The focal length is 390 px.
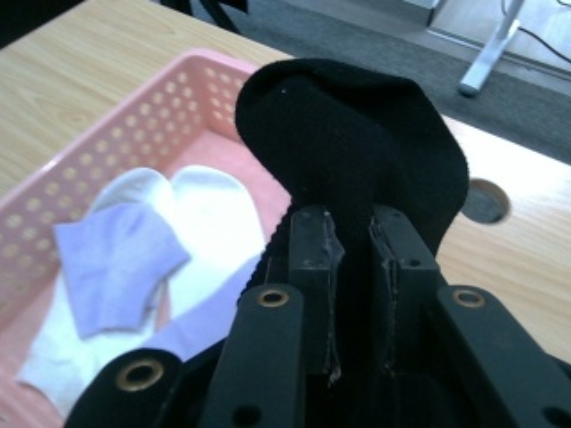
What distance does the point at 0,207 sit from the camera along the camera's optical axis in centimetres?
24.9

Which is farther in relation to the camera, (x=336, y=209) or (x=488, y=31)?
(x=488, y=31)

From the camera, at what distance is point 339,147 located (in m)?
0.108

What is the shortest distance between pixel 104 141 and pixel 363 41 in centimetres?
142.5

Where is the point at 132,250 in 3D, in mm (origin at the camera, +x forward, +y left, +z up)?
(300, 114, -28)

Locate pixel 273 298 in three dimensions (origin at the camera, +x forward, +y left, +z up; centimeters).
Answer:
(7.2, 0.2, -1.6)

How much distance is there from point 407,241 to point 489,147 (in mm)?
341

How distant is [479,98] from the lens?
1312mm

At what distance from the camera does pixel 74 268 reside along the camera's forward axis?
282mm

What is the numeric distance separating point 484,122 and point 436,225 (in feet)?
4.361

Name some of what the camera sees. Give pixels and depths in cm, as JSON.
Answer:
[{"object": "black sock", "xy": [354, 141], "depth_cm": 10.8}]

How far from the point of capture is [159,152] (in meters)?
0.344

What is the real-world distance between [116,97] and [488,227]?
1.279 feet

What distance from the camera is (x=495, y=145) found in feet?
1.208

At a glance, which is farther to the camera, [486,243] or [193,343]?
[486,243]

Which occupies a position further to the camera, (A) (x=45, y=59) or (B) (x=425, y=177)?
(A) (x=45, y=59)

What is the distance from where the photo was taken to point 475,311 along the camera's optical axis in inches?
2.47

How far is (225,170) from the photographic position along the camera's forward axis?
0.361m
